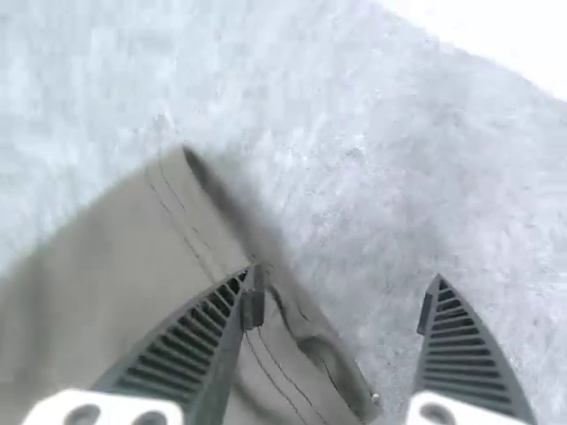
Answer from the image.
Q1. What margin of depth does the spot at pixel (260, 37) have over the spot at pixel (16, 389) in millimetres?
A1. 72 mm.

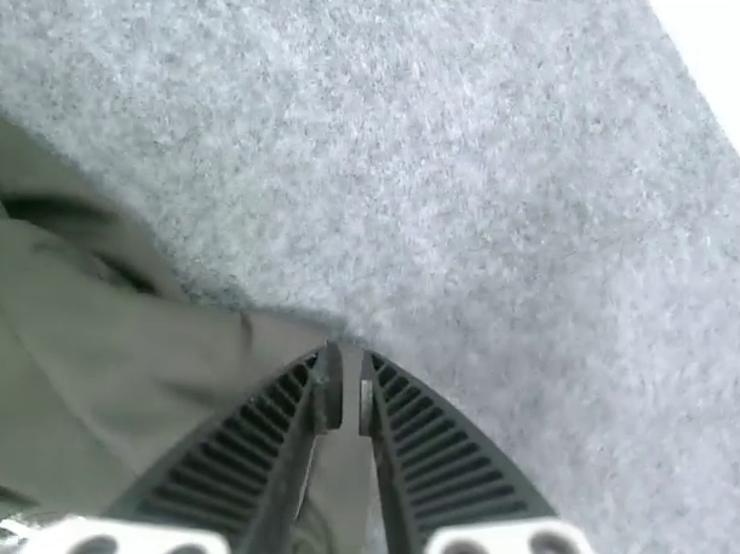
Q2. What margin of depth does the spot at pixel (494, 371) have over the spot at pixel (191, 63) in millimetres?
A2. 42 mm.

